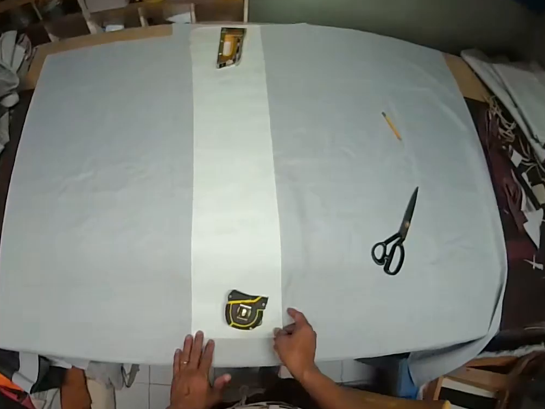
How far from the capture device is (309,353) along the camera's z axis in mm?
570

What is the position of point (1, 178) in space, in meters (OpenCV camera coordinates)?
(-0.745, -0.096, 0.706)

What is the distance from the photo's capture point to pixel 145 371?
1.281 m

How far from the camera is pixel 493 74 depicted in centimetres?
108.1

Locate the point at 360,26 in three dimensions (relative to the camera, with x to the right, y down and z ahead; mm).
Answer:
(322, -600, 991)

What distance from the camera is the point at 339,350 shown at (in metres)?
0.691

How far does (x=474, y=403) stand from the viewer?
72.2 centimetres

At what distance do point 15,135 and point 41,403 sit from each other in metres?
0.987

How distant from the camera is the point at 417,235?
0.796 metres

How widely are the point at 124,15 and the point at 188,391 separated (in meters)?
1.170

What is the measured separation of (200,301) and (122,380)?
94.1 cm

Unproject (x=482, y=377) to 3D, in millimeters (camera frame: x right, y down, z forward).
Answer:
(668, 479, 761)

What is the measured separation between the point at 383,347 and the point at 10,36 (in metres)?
1.457

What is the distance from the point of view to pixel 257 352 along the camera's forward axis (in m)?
0.637

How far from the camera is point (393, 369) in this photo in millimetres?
1036

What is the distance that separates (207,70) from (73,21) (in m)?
0.533

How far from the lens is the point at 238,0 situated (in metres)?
0.933
